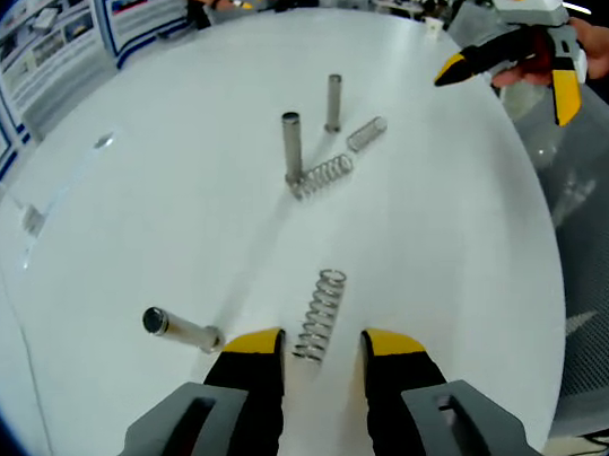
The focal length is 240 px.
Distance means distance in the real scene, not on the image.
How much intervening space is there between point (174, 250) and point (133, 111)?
0.328 meters

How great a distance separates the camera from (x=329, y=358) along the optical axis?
116 millimetres

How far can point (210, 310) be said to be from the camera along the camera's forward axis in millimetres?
132

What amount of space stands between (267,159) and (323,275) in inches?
4.50

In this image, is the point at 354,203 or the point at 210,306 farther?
the point at 354,203

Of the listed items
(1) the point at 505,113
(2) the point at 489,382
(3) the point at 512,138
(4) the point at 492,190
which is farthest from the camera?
(1) the point at 505,113

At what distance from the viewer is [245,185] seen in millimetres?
185

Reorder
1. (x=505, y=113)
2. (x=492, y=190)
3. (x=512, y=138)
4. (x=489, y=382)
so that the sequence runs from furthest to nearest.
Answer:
(x=505, y=113) > (x=512, y=138) > (x=492, y=190) > (x=489, y=382)

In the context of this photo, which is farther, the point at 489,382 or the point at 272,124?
the point at 272,124

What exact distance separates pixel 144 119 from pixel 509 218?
46.7 centimetres

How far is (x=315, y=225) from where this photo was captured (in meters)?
0.162

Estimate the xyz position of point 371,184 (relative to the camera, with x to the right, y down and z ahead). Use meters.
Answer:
(0.052, -0.034, 0.180)

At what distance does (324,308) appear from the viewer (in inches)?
5.18

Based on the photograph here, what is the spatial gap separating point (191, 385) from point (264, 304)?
0.084m

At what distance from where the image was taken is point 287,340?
0.123 metres

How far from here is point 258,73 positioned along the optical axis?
31.8 centimetres

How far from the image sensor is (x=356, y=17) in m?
0.747

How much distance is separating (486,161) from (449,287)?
0.161 meters

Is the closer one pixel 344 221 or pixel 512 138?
pixel 344 221

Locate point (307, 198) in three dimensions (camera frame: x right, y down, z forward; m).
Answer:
(0.002, -0.022, 0.175)

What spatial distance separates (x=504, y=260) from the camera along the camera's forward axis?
136 millimetres

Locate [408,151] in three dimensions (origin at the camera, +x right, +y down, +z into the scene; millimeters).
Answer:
(97, -71, 202)

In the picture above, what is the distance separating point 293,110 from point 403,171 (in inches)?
5.57
